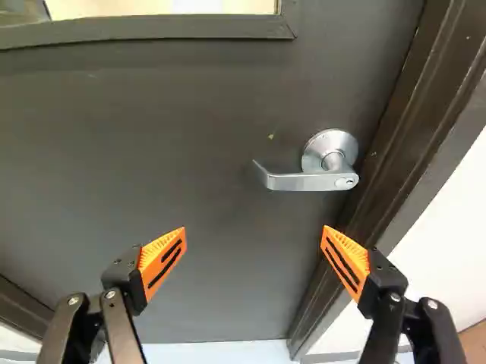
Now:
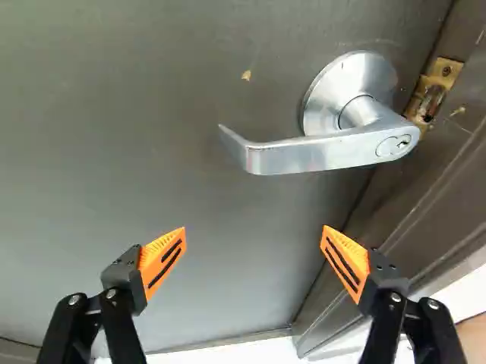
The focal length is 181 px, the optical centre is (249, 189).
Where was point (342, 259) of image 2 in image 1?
on the gripper
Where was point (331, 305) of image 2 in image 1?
[317, 292]
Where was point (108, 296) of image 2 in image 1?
on the gripper
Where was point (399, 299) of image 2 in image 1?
on the gripper
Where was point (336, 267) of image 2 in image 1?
on the gripper
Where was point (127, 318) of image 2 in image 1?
on the gripper
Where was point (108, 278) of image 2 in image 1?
on the gripper
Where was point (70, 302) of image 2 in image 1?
on the gripper
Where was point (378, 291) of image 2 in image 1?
on the gripper
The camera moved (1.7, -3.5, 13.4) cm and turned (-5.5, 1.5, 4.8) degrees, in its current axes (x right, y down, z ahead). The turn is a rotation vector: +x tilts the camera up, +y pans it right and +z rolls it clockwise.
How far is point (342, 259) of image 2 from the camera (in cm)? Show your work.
In image 1: it moves with the camera, so can't triangulate
Depth by eye ≈ 14.1 cm
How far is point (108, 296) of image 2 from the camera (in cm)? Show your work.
In image 1: it moves with the camera, so can't triangulate
Depth by eye ≈ 9.9 cm
